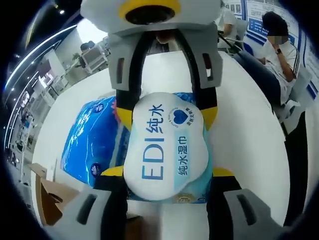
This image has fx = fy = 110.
| measured depth of the blue tissue pack at (92, 143) | 10.4 cm |
| distance from camera to the white table at (243, 129) | 14.1 cm |
| lens-to-point (120, 112) distance | 11.5 cm |
| point (111, 128) depth estimate | 13.1 cm |
| point (93, 123) z-depth | 11.8 cm |
| point (162, 35) camera range | 7.8 cm |
| point (217, 68) z-depth | 7.9 cm |
| nearer of point (137, 102) and point (115, 116) | point (137, 102) |
